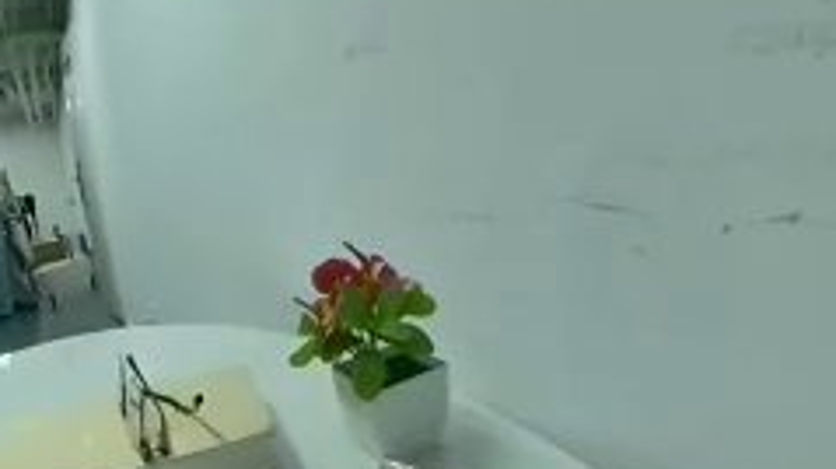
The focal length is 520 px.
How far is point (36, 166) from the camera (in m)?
3.877
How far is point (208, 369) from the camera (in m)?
0.576
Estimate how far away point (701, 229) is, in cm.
27.1
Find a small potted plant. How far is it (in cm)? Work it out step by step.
Location: (362, 320)
Edge pixels: (312, 270), (444, 424)
Size in pixels = √((444 - 312)² + (424 - 270)²) = 203 px
Physical size ≈ 15.2 cm
Distance from the camera = focal length × physical size / size in pixels = 520 × 15.2 / 203 = 38.9 cm
